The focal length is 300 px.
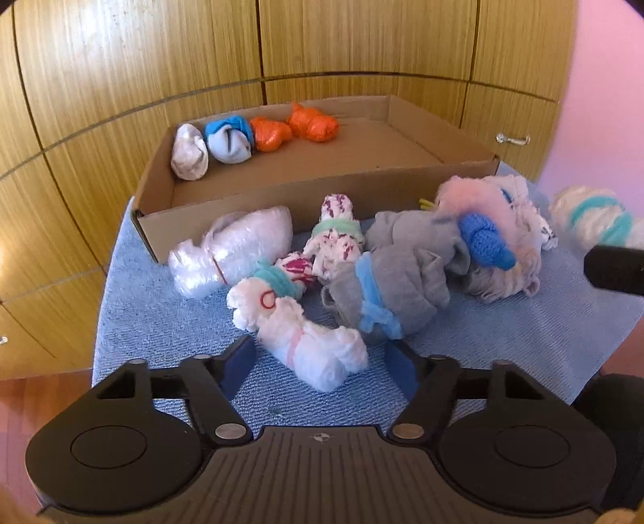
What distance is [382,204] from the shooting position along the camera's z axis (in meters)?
0.25

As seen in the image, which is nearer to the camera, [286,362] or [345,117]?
[286,362]

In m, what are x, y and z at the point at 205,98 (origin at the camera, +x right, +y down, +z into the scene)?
(-0.154, -0.212, 0.307)

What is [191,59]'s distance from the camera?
0.867ft

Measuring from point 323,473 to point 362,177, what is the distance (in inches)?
8.10

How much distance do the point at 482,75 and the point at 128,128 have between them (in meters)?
0.56

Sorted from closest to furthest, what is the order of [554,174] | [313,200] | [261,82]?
[313,200] < [261,82] < [554,174]

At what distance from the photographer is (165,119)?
11.96 inches

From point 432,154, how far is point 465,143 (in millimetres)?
46

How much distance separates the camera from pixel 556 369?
0.15 meters

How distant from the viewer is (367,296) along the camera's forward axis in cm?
15.2

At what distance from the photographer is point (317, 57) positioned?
320 millimetres

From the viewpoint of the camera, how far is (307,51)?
30.9 centimetres

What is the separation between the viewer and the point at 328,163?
0.31 m

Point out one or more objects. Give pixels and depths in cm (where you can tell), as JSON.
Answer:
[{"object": "blue mat", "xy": [161, 315], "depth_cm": 17.8}, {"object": "pink band", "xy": [291, 354]}, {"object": "blue roll", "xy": [230, 139], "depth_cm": 28.6}, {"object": "white roll", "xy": [188, 157], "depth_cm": 27.3}, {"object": "cardboard box", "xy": [282, 202], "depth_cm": 21.1}]

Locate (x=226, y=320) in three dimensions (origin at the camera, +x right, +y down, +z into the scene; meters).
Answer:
(-0.064, 0.031, 0.178)

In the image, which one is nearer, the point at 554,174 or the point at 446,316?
the point at 446,316

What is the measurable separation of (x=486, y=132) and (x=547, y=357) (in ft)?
1.65
